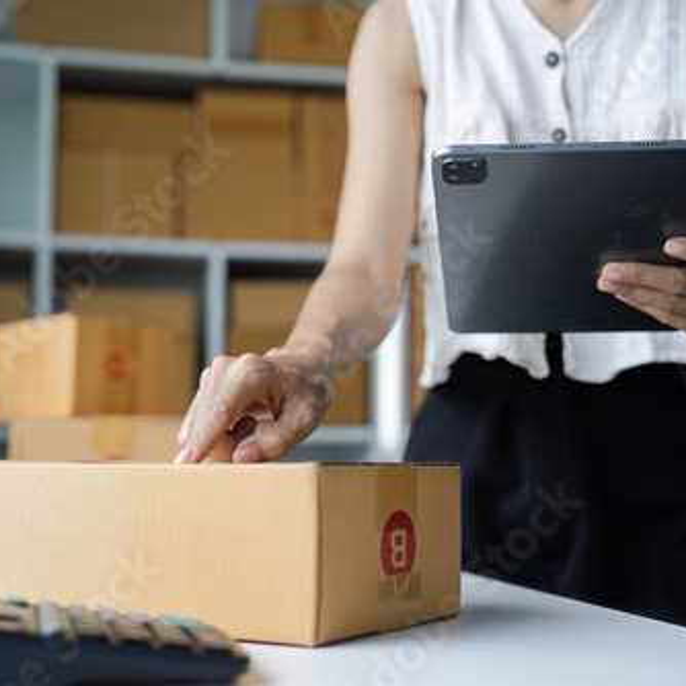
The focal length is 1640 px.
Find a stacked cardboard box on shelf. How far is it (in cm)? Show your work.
Pixel: (122, 165)
Edges: (118, 233), (124, 97)
Size in the image = sqrt((124 - 118)^2 + (233 - 97)^2) = 136 px
Real size ≈ 24.0 cm
Distance from the camera = focal length * real size / size in the image = 1640 * 24.0 / 136 = 289.4 cm
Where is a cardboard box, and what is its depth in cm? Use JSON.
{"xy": [222, 541], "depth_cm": 109.5}
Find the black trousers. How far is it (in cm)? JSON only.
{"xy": [604, 487], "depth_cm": 149.2}
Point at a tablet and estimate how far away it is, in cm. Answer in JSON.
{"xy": [567, 226], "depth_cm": 134.6}
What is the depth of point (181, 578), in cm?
110.6
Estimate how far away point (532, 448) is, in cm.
151.6
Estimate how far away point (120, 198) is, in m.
2.886
